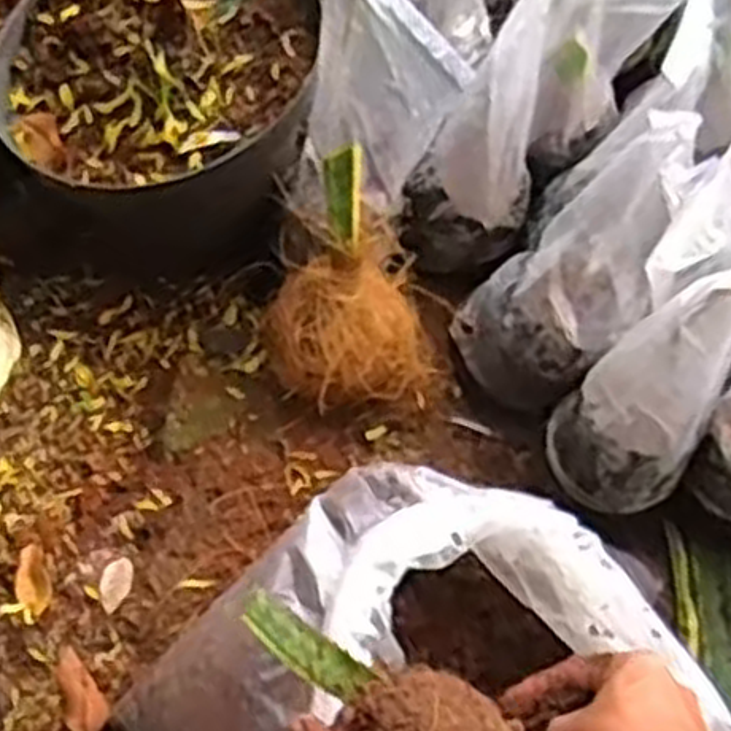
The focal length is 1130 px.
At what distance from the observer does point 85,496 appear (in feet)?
2.564

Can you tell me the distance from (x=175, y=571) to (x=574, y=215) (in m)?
0.364

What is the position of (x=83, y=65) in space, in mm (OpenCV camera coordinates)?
(-210, -219, 841)

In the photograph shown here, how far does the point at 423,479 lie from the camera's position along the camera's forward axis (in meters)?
0.700

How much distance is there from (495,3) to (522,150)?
0.597ft

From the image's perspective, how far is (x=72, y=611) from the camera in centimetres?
73.8

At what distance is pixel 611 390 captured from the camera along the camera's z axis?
72.0 cm

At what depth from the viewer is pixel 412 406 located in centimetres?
83.0

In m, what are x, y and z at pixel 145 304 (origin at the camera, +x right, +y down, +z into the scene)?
(-0.171, -0.047, 0.869)

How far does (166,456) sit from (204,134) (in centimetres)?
22.4

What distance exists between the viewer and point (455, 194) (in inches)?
32.81

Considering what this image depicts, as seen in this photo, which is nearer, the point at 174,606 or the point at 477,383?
the point at 174,606

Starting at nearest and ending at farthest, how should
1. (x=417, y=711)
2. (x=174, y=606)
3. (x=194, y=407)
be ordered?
(x=417, y=711) < (x=174, y=606) < (x=194, y=407)

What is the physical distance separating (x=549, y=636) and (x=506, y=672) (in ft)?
0.111

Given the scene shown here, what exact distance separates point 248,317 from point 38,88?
0.743 feet

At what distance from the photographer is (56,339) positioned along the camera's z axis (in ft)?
2.766

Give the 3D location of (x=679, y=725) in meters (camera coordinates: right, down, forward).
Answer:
(0.138, 0.161, 0.509)

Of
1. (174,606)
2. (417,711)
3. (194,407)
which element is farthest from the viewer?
(194,407)

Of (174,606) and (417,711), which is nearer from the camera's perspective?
(417,711)

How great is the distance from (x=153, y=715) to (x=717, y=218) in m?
0.440

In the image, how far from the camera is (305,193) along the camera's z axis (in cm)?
81.5

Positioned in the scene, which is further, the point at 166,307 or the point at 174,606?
the point at 166,307

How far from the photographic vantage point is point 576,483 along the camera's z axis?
0.772 meters
